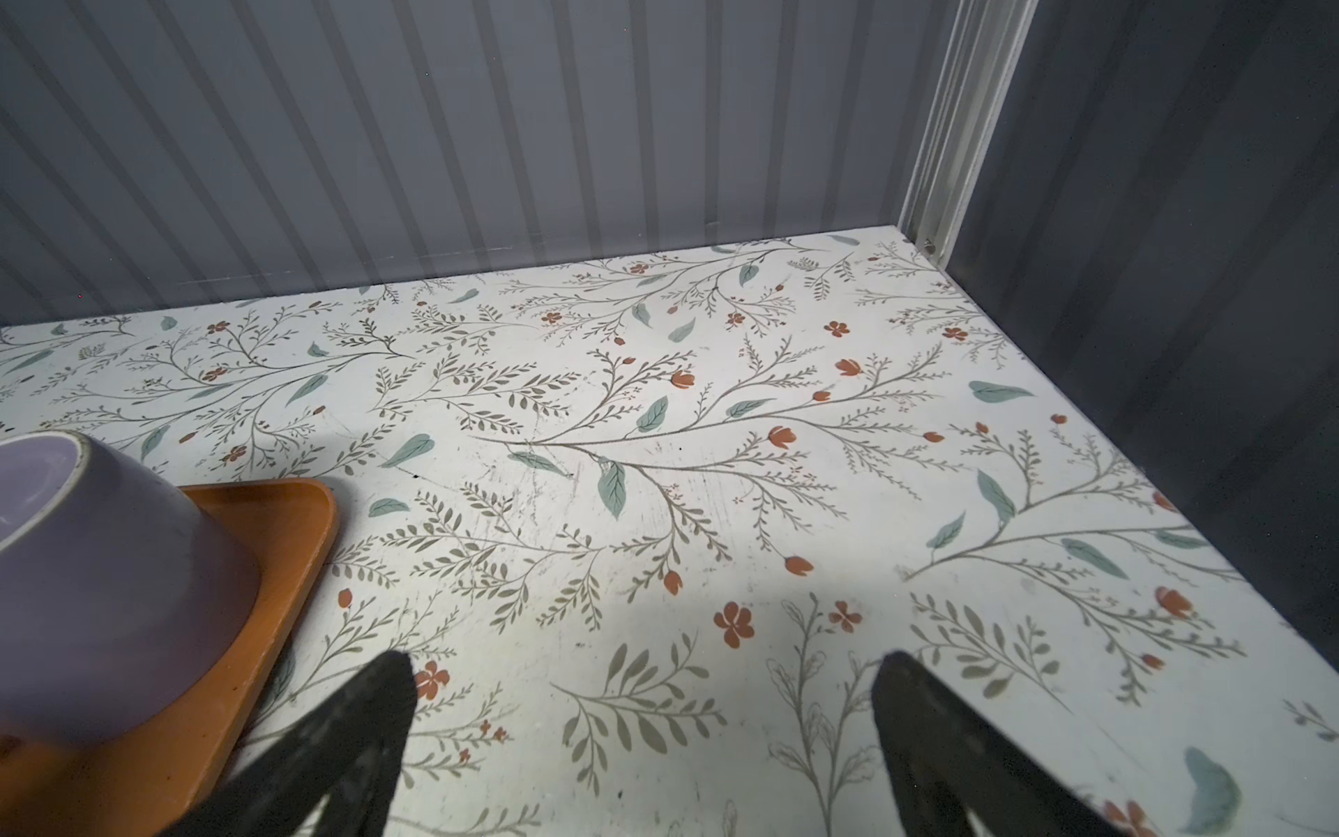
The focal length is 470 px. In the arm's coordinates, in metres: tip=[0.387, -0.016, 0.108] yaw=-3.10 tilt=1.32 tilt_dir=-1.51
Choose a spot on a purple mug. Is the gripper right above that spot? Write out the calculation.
Purple mug: pixel (127, 579)
Where the gripper would land: (661, 799)
Offset right in the picture ≈ -0.187 m
Offset up in the picture ≈ 0.053 m
Picture right, in the arm's axes = (cos(yaw), sin(yaw)) = (cos(-3.10), sin(-3.10)) = (-0.999, -0.042)
Picture up, in the arm's axes = (-sin(yaw), cos(yaw)) = (0.042, -0.999)
Move = offset right × picture right + offset up × picture up = -0.187 × (-0.999, -0.042) + 0.053 × (0.042, -0.999) = (0.189, -0.045) m
Target = tip + move = (0.387, -0.016) + (0.189, -0.045) = (0.576, -0.061) m
Distance to move = √(0.189² + (-0.045)²) = 0.194 m
Lined up (within 0.02 m)? 0.194 ≥ 0.02, so no
